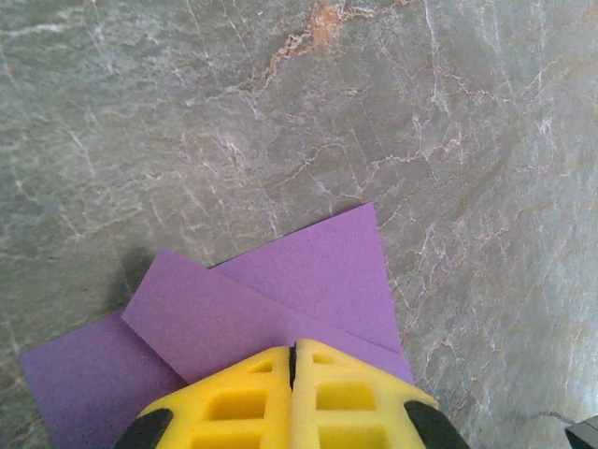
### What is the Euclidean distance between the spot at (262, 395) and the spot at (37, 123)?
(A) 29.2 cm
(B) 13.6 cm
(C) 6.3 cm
(C)

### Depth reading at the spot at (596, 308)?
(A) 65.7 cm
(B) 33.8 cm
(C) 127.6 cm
(B)

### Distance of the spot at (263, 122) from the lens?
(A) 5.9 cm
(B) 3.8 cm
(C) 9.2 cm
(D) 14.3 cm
(C)

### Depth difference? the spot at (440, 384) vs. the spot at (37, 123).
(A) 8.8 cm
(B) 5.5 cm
(A)

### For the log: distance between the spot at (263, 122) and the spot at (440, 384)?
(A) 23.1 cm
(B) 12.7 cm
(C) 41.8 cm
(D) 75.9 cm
(B)

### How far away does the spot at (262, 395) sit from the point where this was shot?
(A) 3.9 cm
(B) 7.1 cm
(B)

